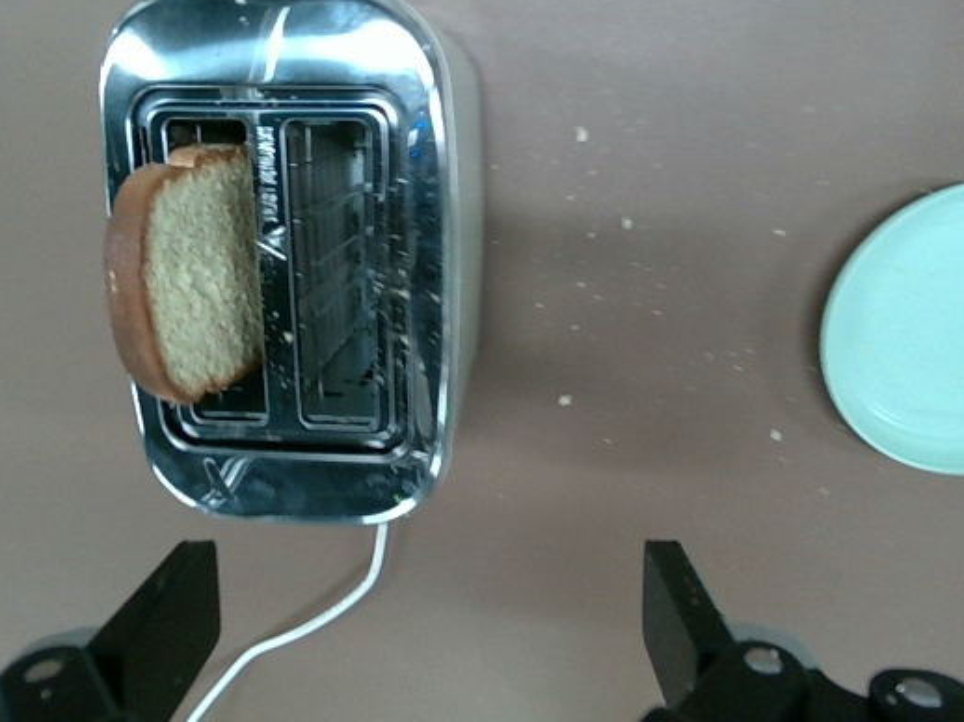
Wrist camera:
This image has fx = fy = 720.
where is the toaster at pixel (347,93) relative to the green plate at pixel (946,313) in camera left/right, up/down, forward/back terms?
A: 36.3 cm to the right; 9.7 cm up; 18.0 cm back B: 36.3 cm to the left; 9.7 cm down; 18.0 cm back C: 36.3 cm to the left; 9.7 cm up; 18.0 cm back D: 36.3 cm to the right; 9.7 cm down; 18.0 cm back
C
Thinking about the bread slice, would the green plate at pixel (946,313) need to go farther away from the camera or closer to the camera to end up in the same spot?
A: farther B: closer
B
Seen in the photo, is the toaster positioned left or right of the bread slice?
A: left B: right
B
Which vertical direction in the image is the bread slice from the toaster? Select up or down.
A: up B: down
B
